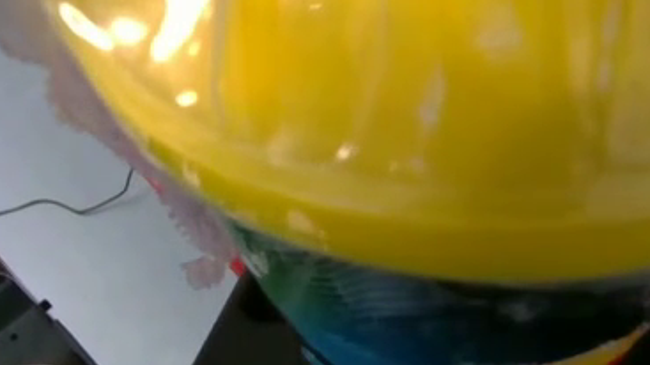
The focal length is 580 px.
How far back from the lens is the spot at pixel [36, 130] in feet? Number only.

5.6

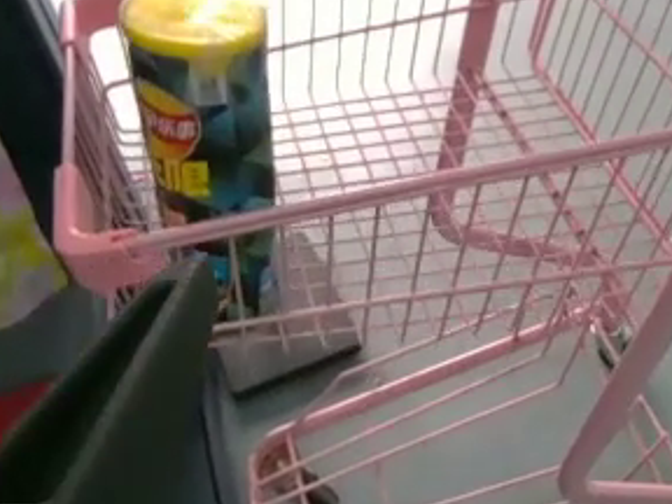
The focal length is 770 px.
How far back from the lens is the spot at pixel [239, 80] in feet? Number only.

1.3

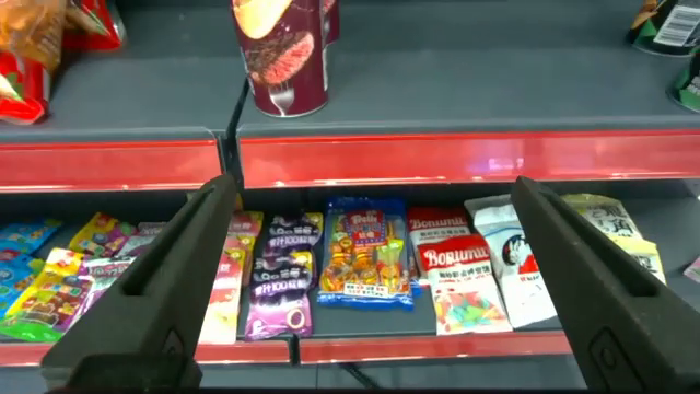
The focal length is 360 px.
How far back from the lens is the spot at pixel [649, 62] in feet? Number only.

1.1

